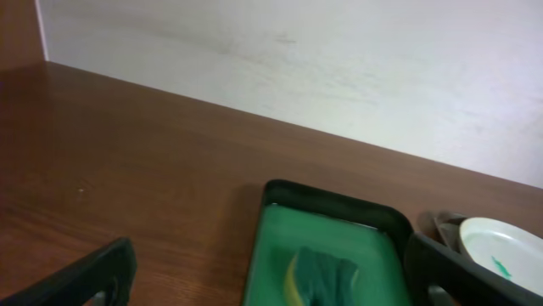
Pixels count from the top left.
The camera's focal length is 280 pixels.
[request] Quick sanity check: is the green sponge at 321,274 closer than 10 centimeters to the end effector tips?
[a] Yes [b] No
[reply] b
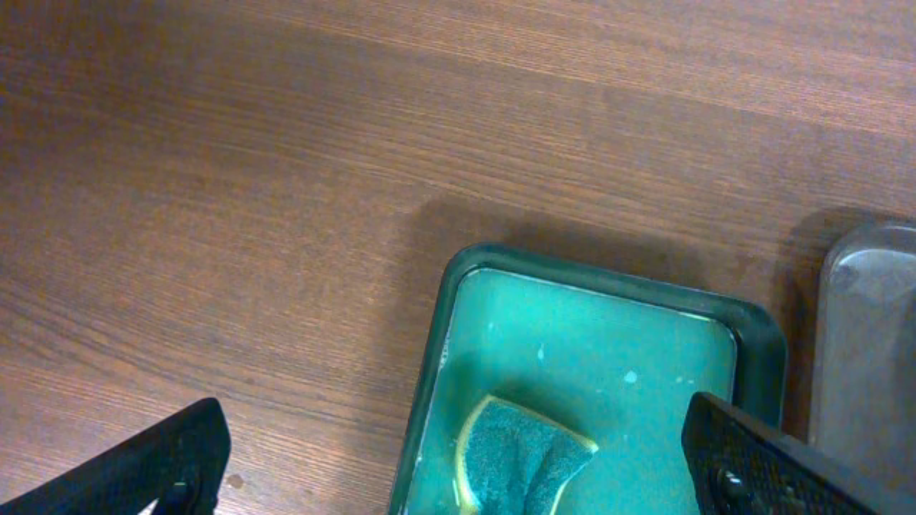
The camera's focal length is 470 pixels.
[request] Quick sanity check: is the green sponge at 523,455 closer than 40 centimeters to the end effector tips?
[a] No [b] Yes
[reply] b
